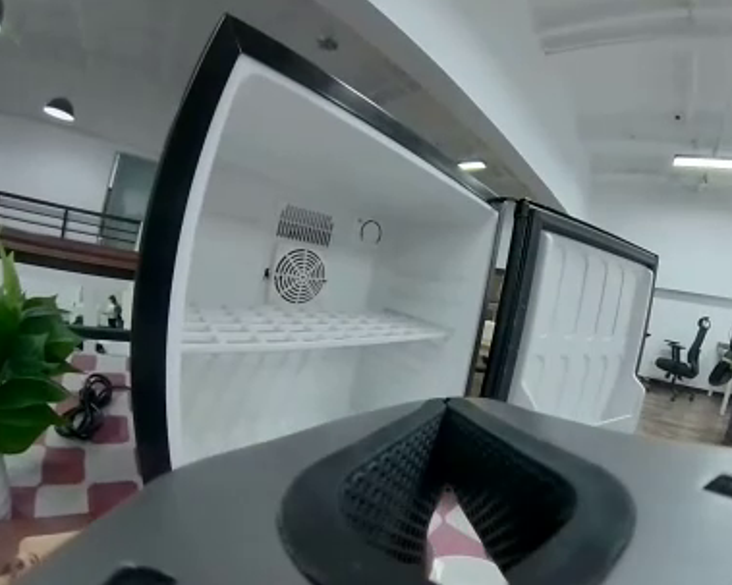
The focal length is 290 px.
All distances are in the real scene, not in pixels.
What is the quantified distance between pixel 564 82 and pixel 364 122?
3.46 m

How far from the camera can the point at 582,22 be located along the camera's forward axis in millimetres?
1398

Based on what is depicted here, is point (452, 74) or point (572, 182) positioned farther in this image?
point (572, 182)

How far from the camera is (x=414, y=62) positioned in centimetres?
121.6

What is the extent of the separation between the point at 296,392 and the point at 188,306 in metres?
0.23

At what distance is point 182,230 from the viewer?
0.16m

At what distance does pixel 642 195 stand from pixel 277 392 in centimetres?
494.3

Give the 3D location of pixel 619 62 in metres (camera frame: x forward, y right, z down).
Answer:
(1.560, 2.248, -2.176)

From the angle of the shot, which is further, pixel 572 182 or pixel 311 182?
pixel 572 182

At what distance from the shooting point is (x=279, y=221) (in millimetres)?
413

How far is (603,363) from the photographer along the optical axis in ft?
1.44

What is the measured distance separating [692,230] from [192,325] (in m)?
5.01

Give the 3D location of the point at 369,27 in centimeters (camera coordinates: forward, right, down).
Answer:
(104.1, -5.4, -118.6)

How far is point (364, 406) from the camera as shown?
568 mm

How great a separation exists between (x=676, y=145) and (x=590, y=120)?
1271 millimetres

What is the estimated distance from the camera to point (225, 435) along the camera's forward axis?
415mm

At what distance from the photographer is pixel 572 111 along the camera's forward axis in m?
2.47

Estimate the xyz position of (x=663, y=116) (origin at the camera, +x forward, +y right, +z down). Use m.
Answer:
(1.826, 3.240, -1.975)

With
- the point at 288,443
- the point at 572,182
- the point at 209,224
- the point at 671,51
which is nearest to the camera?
the point at 288,443

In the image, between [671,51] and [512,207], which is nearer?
[512,207]

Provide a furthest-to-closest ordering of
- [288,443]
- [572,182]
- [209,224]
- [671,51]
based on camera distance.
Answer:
[572,182] → [671,51] → [209,224] → [288,443]

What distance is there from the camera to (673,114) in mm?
1721

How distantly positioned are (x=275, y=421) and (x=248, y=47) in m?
0.48
